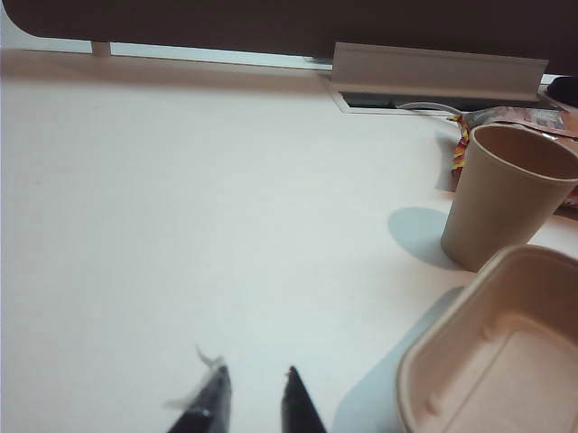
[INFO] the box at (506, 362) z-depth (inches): 10
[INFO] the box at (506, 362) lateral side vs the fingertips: right
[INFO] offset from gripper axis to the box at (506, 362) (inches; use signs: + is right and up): [5, -5]
